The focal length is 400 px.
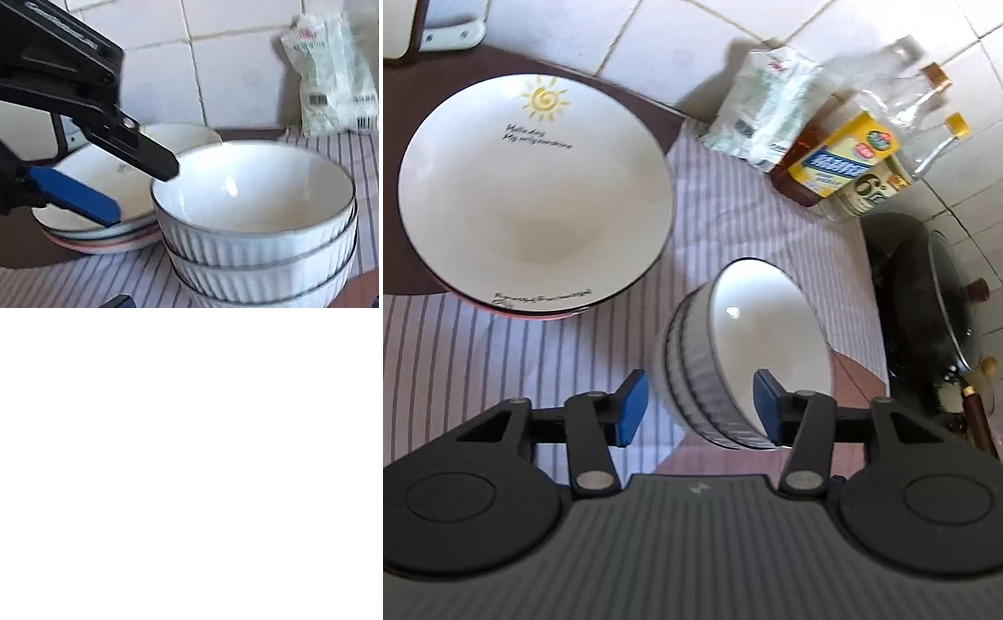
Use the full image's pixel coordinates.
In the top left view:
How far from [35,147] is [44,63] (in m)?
0.48

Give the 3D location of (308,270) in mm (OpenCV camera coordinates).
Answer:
(59, 58, 190)

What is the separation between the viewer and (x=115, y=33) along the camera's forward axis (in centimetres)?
54.9

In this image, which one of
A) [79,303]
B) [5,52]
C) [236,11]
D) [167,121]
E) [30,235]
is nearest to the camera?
[5,52]

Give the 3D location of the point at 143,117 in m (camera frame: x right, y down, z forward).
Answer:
(-0.069, -0.054, 0.601)

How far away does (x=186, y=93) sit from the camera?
562mm

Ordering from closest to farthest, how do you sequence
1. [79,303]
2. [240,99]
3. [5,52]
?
[5,52], [79,303], [240,99]

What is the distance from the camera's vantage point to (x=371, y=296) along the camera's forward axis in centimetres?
24.8

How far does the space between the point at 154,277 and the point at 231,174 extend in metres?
0.12

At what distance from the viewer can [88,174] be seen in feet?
1.49

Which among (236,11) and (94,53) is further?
(236,11)

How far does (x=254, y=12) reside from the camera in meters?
0.48

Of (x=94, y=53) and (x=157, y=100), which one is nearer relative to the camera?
(x=94, y=53)

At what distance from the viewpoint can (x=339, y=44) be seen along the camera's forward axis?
44.5 cm

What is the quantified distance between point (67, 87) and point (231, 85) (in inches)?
15.45

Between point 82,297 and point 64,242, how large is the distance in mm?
49

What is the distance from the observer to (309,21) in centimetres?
45.4

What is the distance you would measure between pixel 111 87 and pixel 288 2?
36.6cm

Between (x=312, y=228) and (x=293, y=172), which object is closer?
(x=312, y=228)

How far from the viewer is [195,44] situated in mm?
523

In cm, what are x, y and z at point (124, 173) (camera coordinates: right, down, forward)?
(-7.4, 2.1, 45.2)

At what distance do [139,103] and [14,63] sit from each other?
0.45 m

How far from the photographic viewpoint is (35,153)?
60.5 centimetres
